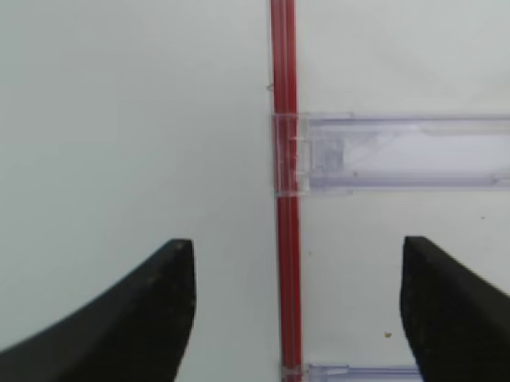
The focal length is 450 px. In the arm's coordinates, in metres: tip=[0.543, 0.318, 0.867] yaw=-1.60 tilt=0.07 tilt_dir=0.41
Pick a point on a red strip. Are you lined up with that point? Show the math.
Red strip: pixel (292, 251)
Going straight down, the gripper lands at: (301, 162)
Offset right in the image ≈ -0.005 m
Offset up in the image ≈ -0.047 m
Image right, in the arm's axes = (cos(yaw), sin(yaw)) = (cos(-1.60), sin(-1.60)) = (-0.029, -1.000)
Image up, in the arm's axes = (-sin(yaw), cos(yaw)) = (1.000, -0.029)
Move = offset right · image right + offset up · image up = -0.005 · (-0.029, -1.000) + (-0.047) · (1.000, -0.029) = (-0.047, 0.006) m
New position = tip + move = (0.543, 0.318) + (-0.047, 0.006) = (0.496, 0.324) m
Distance to move = √((-0.047)² + 0.006²) = 0.047 m
Lined up (within 0.02 m)? 0.047 ≥ 0.02, so no
